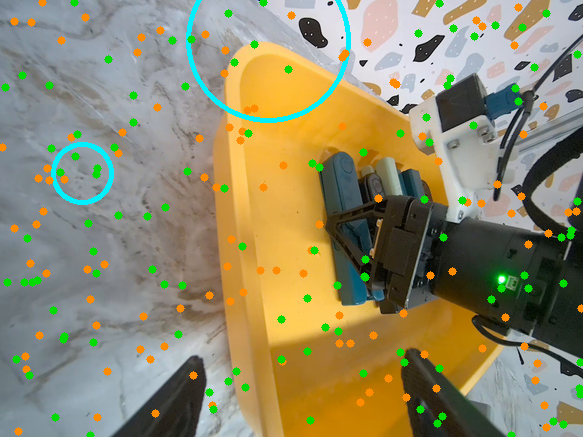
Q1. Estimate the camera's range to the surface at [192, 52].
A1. 8.4 in.

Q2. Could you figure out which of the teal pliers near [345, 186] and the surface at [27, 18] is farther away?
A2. The teal pliers near [345, 186].

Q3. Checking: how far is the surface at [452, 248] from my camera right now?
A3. 6.1 in.

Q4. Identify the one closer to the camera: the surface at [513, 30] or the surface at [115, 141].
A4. The surface at [115, 141].

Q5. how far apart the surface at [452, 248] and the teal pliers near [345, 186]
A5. 4.3 in.

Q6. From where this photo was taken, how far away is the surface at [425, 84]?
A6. 17.0 in.

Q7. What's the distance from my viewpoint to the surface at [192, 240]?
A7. 6.7 in.

